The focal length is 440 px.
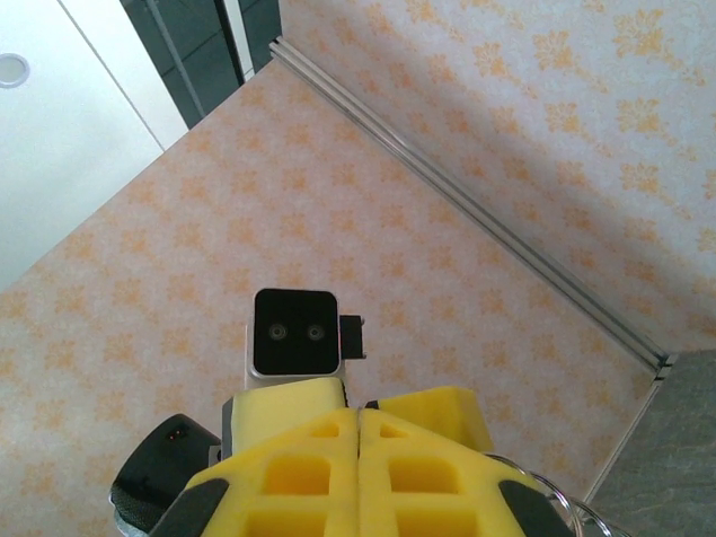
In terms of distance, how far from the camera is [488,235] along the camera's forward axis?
2.779ft

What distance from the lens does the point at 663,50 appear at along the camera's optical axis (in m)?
0.423

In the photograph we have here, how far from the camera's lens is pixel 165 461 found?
0.235m

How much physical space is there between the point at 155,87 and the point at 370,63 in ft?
6.451

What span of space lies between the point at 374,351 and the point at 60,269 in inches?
22.54

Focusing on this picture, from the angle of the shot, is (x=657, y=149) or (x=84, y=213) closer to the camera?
(x=657, y=149)

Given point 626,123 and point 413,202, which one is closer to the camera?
point 626,123

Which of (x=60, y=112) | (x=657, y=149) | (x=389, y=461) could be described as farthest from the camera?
(x=60, y=112)

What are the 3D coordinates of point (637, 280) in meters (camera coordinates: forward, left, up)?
(0.696, -0.448, -0.019)

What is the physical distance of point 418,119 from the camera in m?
0.786

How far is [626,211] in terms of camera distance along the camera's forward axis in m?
0.610

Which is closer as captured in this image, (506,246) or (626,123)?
(626,123)

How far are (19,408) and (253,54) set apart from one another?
2.563 m

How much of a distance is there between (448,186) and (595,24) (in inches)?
16.30

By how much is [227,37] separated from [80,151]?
99.3 cm

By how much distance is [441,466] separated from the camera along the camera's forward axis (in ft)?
0.232

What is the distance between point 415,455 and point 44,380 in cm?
85.7

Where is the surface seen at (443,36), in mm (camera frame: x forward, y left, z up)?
(603, -119, 321)

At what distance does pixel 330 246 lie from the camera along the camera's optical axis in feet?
2.695

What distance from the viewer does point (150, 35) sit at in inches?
90.76

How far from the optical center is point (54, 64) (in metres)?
1.763

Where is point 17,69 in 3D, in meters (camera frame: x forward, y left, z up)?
(1.656, 1.283, 0.750)

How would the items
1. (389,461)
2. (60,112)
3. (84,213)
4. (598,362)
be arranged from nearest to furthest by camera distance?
(389,461)
(598,362)
(60,112)
(84,213)
